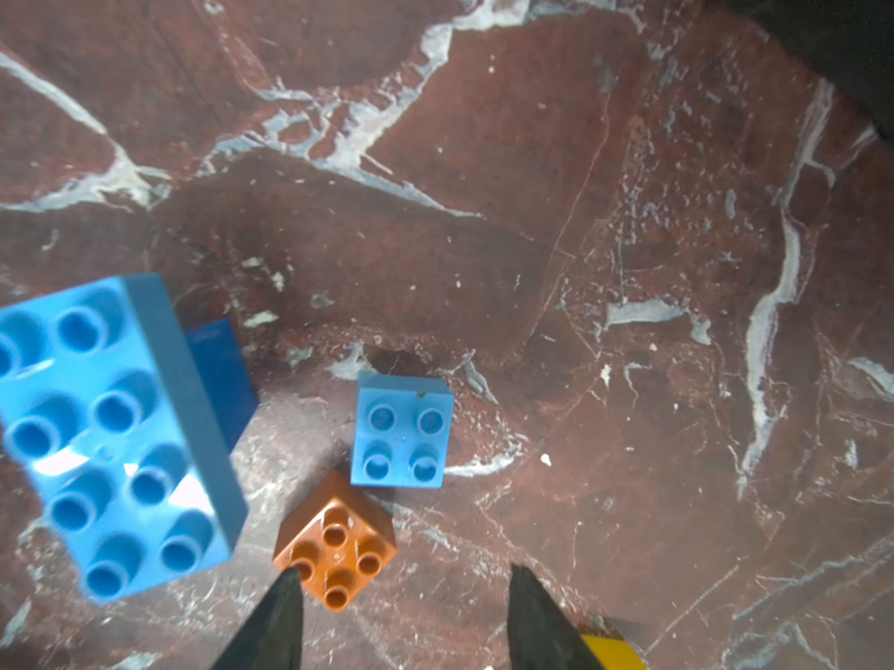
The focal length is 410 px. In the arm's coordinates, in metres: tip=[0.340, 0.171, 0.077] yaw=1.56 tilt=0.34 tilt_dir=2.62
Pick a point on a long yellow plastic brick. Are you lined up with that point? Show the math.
Long yellow plastic brick: at (613, 652)
Going straight down, the gripper lands at: (384, 491)
Offset right in the image ≈ 0.107 m
Offset up in the image ≈ -0.088 m
Image right, in the arm's axes = (cos(yaw), sin(yaw)) = (cos(1.56), sin(1.56)) = (0.011, 1.000)
Image up, in the arm's axes = (-sin(yaw), cos(yaw)) = (-1.000, 0.011)
Move = offset right × image right + offset up × image up = 0.107 × (0.011, 1.000) + (-0.088) × (-1.000, 0.011) = (0.089, 0.106) m
New position = tip + move = (0.340, 0.171) + (0.089, 0.106) = (0.429, 0.277) m
Length of the move = √(0.089² + 0.106²) = 0.138 m
Lined up (within 0.02 m)? 0.138 ≥ 0.02, so no
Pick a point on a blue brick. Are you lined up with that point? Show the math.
Blue brick: at (82, 360)
Going straight down, the gripper lands at: (384, 491)
Offset right in the image ≈ -0.067 m
Offset up in the image ≈ 0.051 m
Image right, in the arm's axes = (cos(yaw), sin(yaw)) = (cos(1.56), sin(1.56)) = (0.011, 1.000)
Image up, in the arm's axes = (-sin(yaw), cos(yaw)) = (-1.000, 0.011)
Move = offset right × image right + offset up × image up = -0.067 × (0.011, 1.000) + 0.051 × (-1.000, 0.011) = (-0.052, -0.066) m
New position = tip + move = (0.340, 0.171) + (-0.052, -0.066) = (0.288, 0.105) m
Length of the move = √((-0.052)² + (-0.066)²) = 0.084 m
Lined up (within 0.02 m)? 0.084 ≥ 0.02, so no
